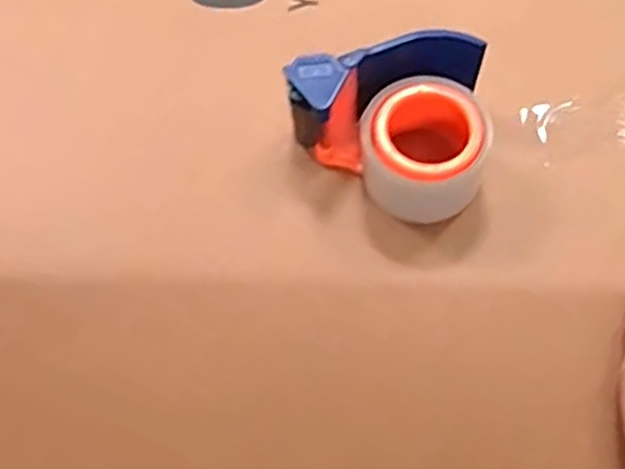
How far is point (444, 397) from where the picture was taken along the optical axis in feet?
1.49

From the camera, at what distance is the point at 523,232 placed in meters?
0.48

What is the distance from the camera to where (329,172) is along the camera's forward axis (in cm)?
51.7

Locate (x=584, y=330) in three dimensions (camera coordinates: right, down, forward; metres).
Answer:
(0.179, 0.063, 0.451)

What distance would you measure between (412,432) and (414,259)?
114 millimetres

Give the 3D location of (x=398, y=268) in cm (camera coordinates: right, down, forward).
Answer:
(6.1, 2.3, 48.4)

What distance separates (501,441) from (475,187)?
17.5 centimetres

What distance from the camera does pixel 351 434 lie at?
0.46 m

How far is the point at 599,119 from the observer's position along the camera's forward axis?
52.4 centimetres

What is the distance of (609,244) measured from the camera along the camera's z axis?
473mm

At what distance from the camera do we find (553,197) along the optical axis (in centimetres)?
49.7

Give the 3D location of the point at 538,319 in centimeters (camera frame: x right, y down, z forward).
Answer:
(15.0, 5.6, 45.8)

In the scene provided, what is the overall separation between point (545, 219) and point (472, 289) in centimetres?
7.6

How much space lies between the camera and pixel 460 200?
500 mm

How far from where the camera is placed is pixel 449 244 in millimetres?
486
